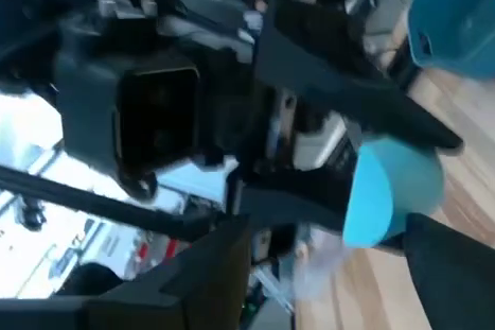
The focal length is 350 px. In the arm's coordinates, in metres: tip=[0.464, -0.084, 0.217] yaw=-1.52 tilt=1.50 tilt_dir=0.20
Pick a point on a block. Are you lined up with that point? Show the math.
Block: pixel (391, 192)
Where the gripper would land if lowered vertically: (371, 246)
Gap right in the image ≈ 0.018 m
Gap up in the image ≈ 0.004 m
Image right, in the arm's axes = (cos(yaw), sin(yaw)) = (cos(-1.52), sin(-1.52)) = (0.051, -0.999)
Image up, in the arm's axes = (-sin(yaw), cos(yaw)) = (0.999, 0.051)
Move = gap right × image right + gap up × image up = 0.018 × (0.051, -0.999) + 0.004 × (0.999, 0.051) = (0.005, -0.018) m
Goal = tip + move = (0.464, -0.084) + (0.005, -0.018) = (0.469, -0.102) m
Distance to move = √(0.005² + (-0.018)²) = 0.019 m
Lined up (within 0.02 m)? 0.019 < 0.02, so yes
